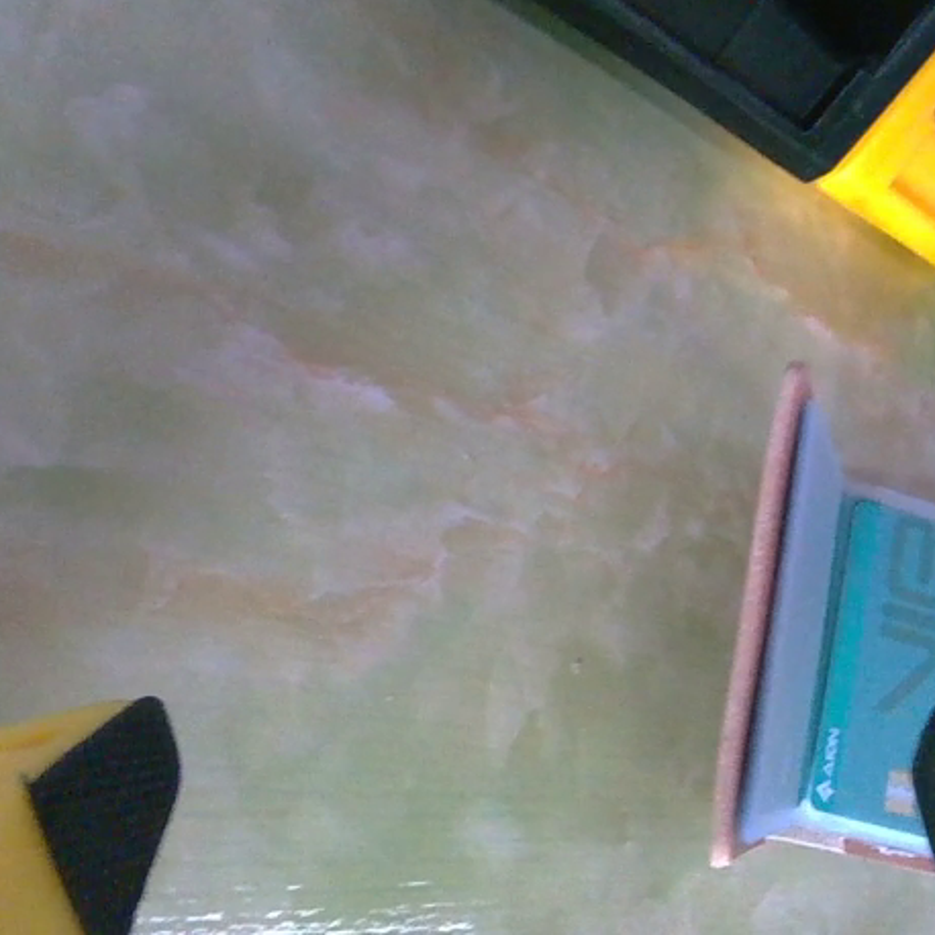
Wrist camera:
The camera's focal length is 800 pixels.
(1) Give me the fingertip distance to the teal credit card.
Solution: Distance is 0.174 m.
